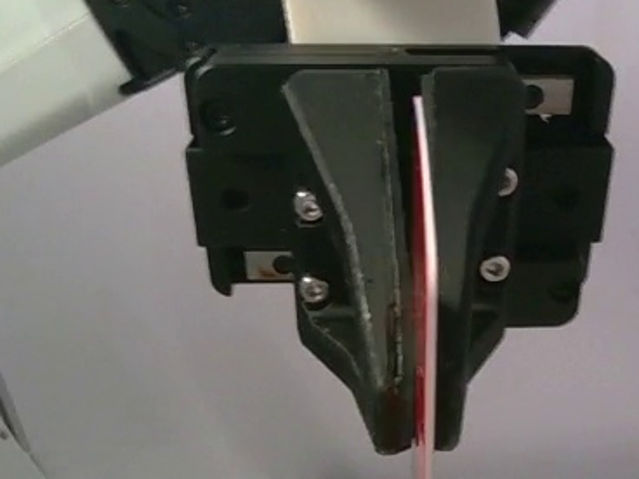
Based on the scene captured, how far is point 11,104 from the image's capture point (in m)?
0.268

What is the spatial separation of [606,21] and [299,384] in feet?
1.360

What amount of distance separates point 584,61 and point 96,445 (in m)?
0.711

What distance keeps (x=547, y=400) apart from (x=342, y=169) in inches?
23.40

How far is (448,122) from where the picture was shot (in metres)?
0.139

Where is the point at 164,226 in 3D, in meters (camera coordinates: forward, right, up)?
(0.662, -0.130, 0.011)

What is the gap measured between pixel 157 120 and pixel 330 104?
0.501 meters

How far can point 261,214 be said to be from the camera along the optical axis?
18.4cm

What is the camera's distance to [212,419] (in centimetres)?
73.7

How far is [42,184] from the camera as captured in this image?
0.664 m

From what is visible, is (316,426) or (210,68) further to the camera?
(316,426)

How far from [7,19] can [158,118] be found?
37.1cm

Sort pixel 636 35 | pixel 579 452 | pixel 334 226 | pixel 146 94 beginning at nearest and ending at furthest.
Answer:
1. pixel 334 226
2. pixel 636 35
3. pixel 146 94
4. pixel 579 452

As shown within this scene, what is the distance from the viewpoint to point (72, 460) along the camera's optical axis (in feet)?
2.572

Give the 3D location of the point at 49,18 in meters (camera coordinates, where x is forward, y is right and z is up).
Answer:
(0.253, -0.085, 0.070)

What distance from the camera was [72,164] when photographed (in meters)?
0.652

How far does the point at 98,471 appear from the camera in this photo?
78.6 centimetres

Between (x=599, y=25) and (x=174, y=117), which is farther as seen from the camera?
(x=174, y=117)

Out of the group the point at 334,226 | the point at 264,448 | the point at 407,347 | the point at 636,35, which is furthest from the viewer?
the point at 264,448

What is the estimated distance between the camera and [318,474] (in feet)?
2.451

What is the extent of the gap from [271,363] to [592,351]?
294 mm

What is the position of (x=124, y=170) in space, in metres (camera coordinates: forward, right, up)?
(0.647, -0.159, 0.056)
